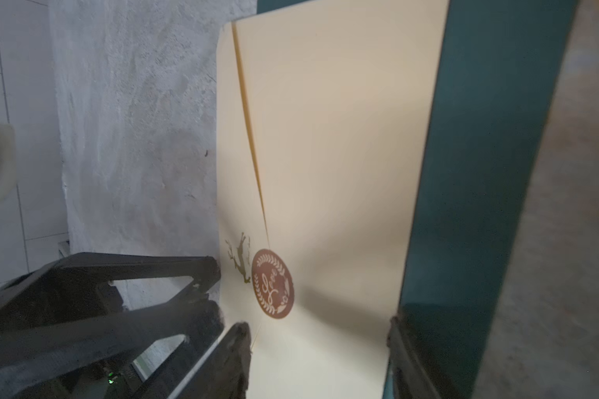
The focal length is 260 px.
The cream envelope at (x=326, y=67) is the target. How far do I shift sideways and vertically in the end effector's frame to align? 3 millimetres to the right, then 80 millimetres up
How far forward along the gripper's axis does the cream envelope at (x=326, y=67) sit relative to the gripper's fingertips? 48 millimetres
